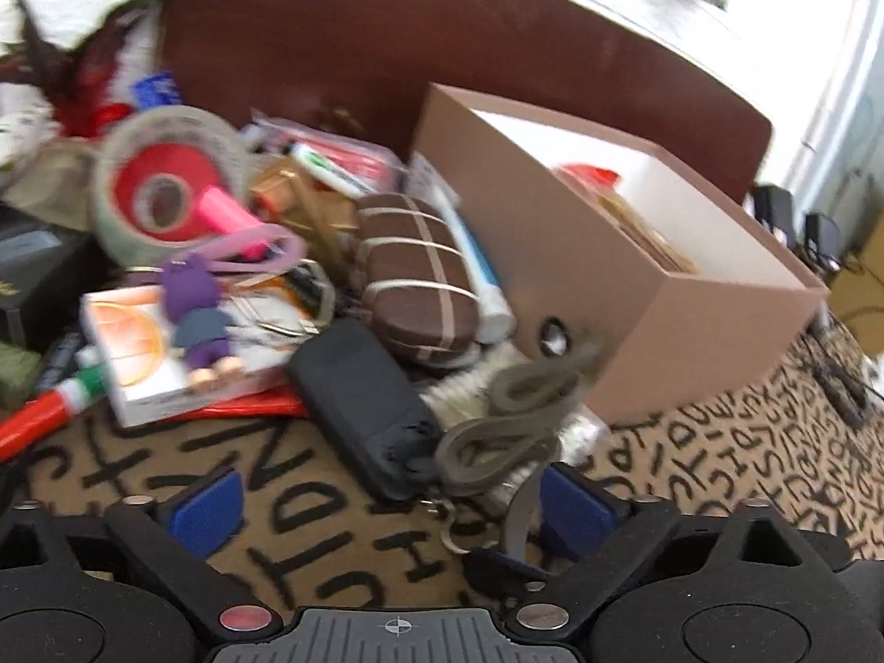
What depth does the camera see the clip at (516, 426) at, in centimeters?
about 20.0 cm
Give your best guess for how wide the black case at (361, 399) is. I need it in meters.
about 0.047 m
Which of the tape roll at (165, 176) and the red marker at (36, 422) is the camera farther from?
the tape roll
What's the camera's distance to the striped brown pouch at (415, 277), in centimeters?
about 25.6 cm
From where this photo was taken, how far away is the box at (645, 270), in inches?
about 8.2 in
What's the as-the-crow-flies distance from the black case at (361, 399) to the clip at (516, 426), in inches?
about 2.6 in
